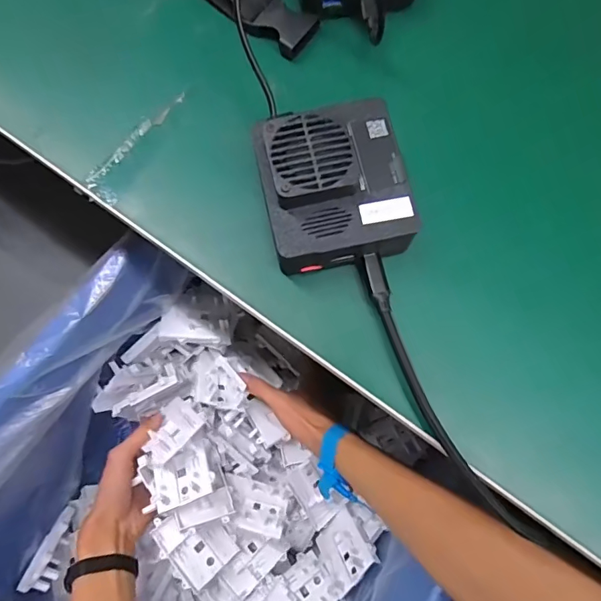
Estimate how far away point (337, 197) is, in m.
0.212
